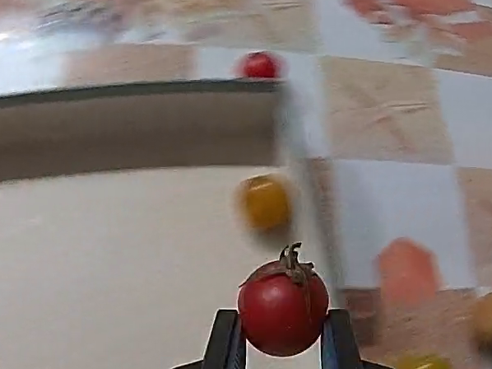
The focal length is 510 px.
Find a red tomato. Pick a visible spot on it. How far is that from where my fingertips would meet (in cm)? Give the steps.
Where the fingertips would meet: pixel (283, 326), depth ≈ 13.1 cm
Red tomato: pixel (280, 299), depth ≈ 11.2 cm
Forward = object depth − fingertip depth = 11.2 − 13.1 = -1.9 cm
Right of the fingertips ≈ 0.0 cm
Down from the fingertips ≈ -1.1 cm
Total distance = √(forward² + right² + down²) = √((-1.9)² + 0.0² + (-1.1)²) = 2.2 cm
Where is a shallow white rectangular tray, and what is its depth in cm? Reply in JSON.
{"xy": [66, 240], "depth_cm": 19.4}
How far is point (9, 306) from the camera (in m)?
0.176
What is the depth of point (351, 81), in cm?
25.9
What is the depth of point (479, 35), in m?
0.296
